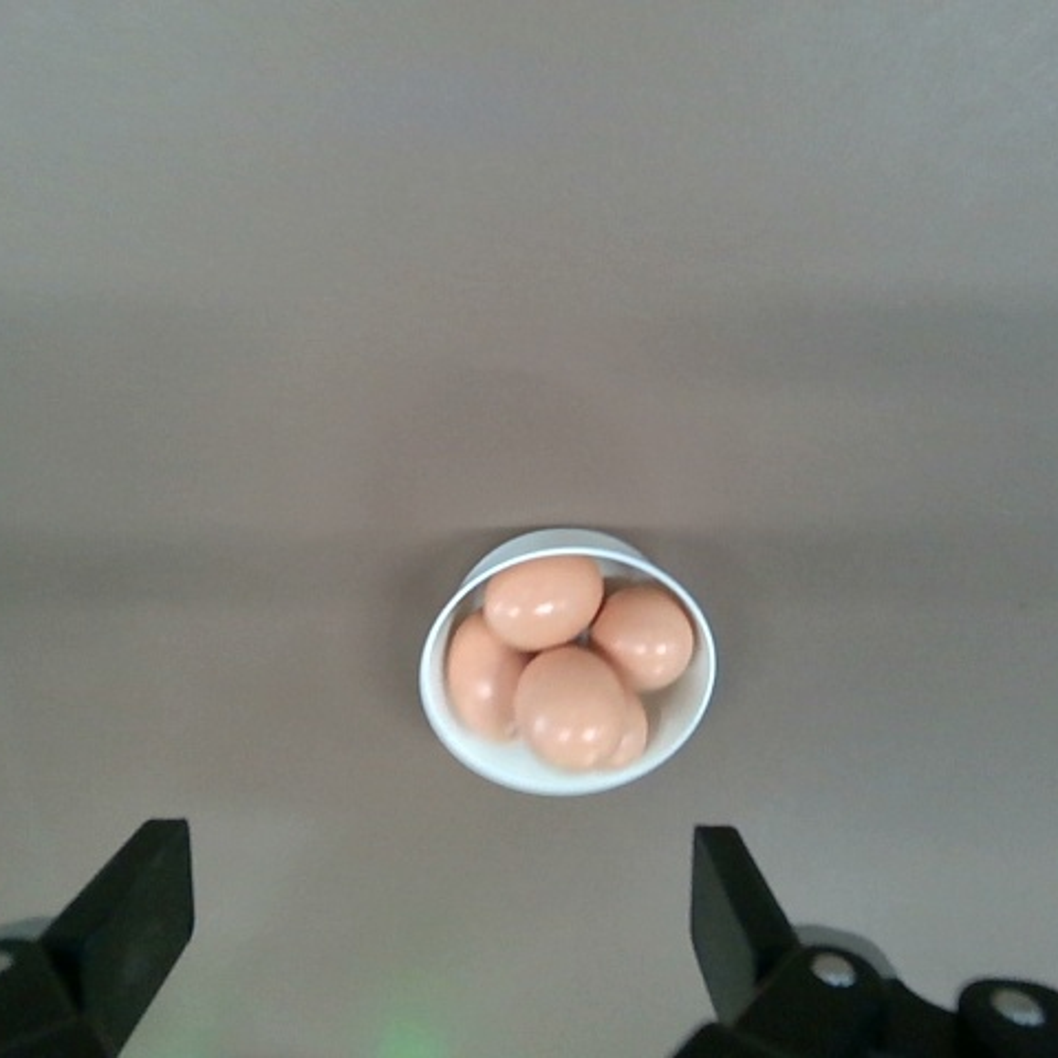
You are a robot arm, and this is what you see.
- Can you estimate how long the smooth tan egg near 541,600 is?
- about 4.9 cm
